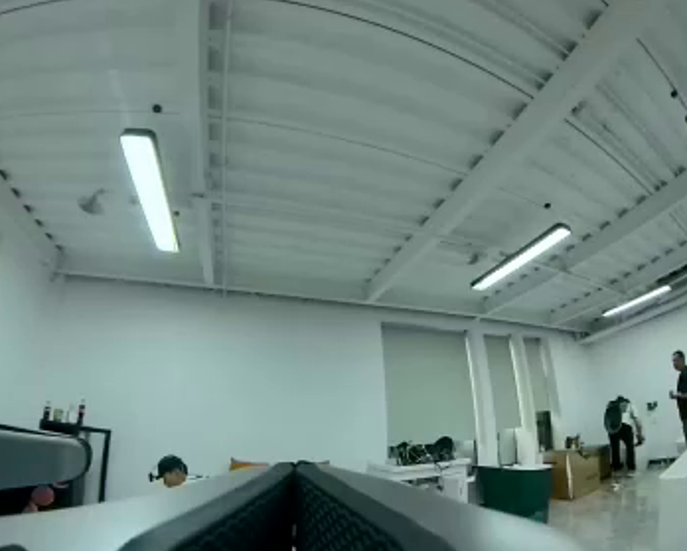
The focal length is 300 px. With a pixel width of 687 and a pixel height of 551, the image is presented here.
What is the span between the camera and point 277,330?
325.3cm

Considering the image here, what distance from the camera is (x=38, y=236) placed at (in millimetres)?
2083

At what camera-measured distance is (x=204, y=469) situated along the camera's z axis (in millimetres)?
2316

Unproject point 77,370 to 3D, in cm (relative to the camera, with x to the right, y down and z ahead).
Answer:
(-275.0, 93.2, 227.7)

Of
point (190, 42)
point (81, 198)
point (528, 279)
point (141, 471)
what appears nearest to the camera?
point (190, 42)

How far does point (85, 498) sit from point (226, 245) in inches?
108.06

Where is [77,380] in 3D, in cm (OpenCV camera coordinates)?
(-272.1, 102.6, 223.1)

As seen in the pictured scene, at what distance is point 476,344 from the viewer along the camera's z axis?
4.267 m

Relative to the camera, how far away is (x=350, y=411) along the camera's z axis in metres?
3.107

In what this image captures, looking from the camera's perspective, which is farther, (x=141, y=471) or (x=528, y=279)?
(x=528, y=279)

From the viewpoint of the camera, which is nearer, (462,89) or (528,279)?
(462,89)

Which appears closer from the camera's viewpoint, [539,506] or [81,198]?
[81,198]

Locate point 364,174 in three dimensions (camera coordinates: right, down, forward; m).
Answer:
(0.159, -0.736, 2.171)

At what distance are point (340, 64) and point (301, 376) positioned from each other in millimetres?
2810

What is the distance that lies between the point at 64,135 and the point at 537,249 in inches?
149.05

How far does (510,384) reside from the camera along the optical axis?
171.33 inches

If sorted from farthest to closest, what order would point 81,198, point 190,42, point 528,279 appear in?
point 528,279
point 81,198
point 190,42

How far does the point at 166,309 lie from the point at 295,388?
1.687 metres

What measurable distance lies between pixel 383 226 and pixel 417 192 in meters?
0.458

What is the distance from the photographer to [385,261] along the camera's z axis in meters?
3.241

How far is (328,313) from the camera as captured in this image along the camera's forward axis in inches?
140.98

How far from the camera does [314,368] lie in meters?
3.199

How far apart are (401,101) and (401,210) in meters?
0.995
